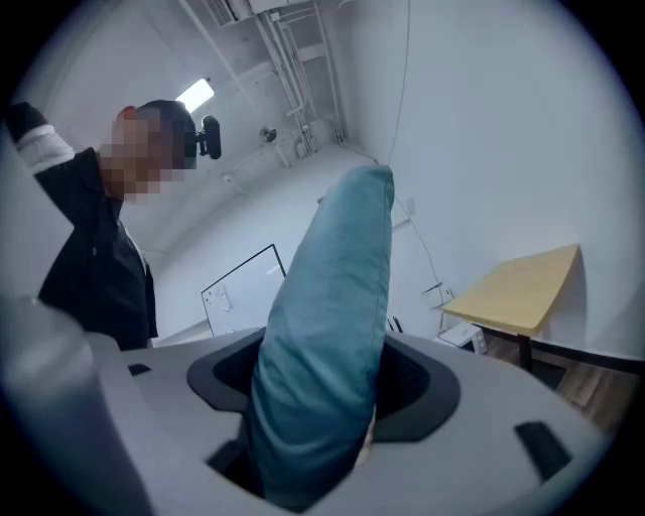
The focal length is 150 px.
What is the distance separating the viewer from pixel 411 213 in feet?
5.172

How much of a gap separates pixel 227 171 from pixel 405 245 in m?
2.467

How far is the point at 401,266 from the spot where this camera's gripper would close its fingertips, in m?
1.695

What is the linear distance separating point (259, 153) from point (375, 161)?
1.551 metres

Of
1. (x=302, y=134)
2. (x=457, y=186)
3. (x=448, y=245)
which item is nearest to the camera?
(x=457, y=186)

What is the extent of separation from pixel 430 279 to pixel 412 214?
76.8 centimetres

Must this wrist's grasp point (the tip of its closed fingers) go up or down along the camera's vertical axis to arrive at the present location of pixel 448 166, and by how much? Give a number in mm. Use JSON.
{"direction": "up", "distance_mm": 713}

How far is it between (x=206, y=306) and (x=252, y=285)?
2.672 feet

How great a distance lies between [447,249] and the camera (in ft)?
4.251

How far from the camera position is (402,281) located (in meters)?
1.532

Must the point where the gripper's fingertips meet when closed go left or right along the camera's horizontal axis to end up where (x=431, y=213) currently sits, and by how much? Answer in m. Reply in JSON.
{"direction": "right", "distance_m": 1.099}

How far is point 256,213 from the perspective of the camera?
6.640 ft

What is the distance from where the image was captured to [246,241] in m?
1.970

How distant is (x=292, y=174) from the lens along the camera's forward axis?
202.6 cm

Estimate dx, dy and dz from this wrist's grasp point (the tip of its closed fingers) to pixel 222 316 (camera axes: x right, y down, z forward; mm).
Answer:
(-1075, 601, 1299)

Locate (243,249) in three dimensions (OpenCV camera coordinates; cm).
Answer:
(-109.0, -9.3, 195.6)

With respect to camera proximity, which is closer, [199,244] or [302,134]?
[302,134]

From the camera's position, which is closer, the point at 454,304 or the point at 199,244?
the point at 454,304

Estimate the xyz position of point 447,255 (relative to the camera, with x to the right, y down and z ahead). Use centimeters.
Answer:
(130.2, -0.8, 133.0)

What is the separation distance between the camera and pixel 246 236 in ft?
6.509

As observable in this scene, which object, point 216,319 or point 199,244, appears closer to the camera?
point 216,319

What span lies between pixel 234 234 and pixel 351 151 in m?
2.058

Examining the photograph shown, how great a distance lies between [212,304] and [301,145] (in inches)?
91.92

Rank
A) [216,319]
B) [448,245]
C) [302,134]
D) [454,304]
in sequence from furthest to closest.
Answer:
[302,134], [216,319], [448,245], [454,304]

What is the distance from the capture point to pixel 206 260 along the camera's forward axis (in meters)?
2.058

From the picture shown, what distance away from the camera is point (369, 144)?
66.15 inches

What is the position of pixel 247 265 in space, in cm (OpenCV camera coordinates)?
(-72.4, 9.0, 137.6)
